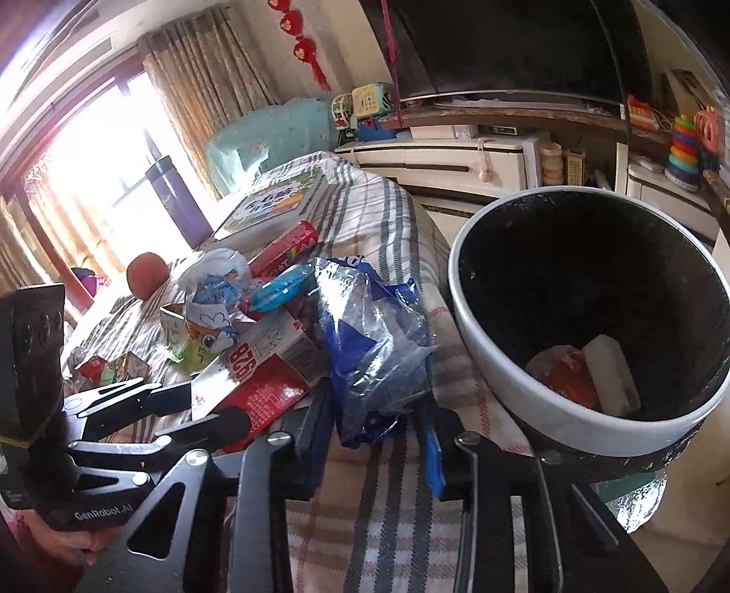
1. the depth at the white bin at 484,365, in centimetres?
It's roughly 11.1 centimetres from the lens.
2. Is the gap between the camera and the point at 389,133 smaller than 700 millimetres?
no
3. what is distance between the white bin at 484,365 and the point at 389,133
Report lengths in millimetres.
Around 1368 millimetres.
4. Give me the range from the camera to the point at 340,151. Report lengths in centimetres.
The point at 340,151 sits about 136.2 centimetres away.
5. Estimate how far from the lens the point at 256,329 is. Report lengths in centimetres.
I'd estimate 15.2 centimetres.
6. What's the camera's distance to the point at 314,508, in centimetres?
The depth is 10.0 centimetres.
